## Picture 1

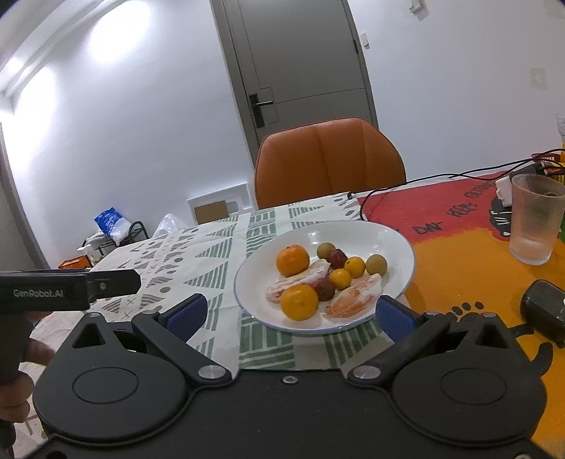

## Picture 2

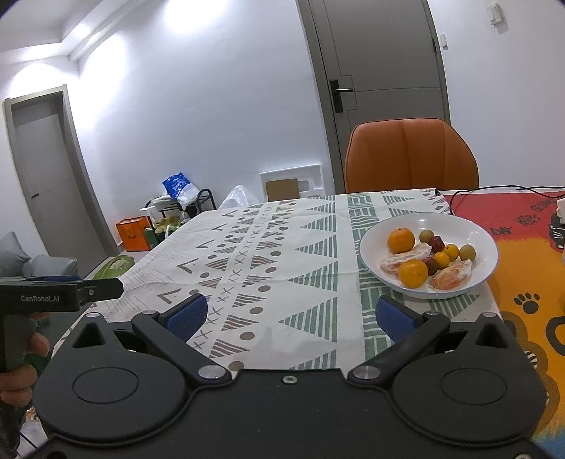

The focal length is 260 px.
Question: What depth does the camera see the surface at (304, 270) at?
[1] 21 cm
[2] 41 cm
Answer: 2

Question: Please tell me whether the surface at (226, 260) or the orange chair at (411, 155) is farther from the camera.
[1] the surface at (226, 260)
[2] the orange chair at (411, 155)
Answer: 2

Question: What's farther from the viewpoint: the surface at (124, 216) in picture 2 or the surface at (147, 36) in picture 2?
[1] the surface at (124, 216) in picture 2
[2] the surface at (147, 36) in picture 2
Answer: 1

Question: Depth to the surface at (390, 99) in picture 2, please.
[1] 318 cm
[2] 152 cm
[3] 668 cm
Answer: 2

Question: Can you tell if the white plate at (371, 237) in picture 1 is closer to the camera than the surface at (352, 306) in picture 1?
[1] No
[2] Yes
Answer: 1

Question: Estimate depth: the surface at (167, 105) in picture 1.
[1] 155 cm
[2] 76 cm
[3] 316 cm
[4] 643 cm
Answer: 1

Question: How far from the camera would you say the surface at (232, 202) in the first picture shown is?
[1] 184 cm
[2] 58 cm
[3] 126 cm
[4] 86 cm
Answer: 1

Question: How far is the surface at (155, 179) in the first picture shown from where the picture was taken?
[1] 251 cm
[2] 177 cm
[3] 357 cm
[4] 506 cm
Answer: 2

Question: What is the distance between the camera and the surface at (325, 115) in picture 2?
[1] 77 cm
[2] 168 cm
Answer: 2

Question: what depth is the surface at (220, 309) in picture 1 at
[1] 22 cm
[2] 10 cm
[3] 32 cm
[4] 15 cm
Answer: 3

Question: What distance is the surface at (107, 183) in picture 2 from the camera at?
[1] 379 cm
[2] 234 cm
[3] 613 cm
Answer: 2

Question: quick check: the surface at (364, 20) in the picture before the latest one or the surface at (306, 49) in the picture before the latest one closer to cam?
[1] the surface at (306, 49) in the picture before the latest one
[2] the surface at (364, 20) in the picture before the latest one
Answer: 2

